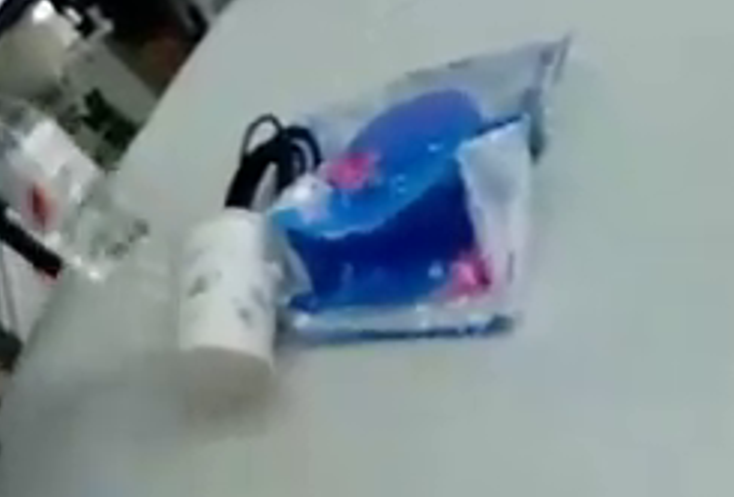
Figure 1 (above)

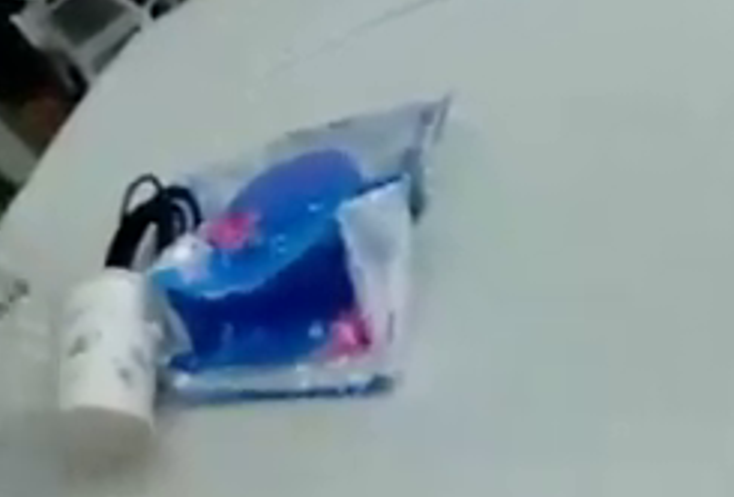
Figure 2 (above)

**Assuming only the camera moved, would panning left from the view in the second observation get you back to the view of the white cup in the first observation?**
yes

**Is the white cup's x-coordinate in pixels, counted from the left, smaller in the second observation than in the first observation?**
yes

